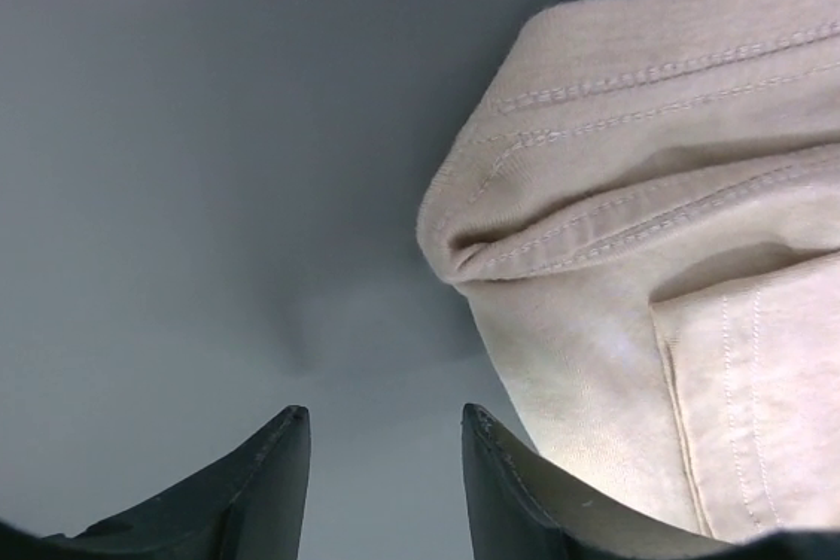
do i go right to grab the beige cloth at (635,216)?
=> yep
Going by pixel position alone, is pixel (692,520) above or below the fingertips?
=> below
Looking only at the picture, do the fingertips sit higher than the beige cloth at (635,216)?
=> nope
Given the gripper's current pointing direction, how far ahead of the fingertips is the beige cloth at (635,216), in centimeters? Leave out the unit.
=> 2.1
